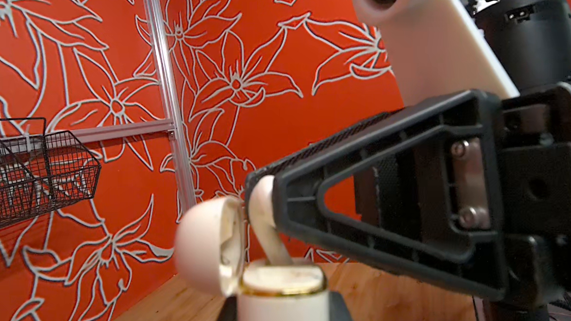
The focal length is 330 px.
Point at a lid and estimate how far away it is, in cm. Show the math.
Position in the image: (212, 230)
Opposite edges: (175, 243), (244, 247)
Span in pixels = √((244 - 175)² + (247 - 243)²) = 69 px
True span ≈ 1.8 cm
Distance = focal length · true span / span in pixels = 330 · 1.8 / 69 = 8.6 cm
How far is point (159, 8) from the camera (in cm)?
100.8
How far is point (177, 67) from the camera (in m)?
1.009
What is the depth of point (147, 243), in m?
0.876
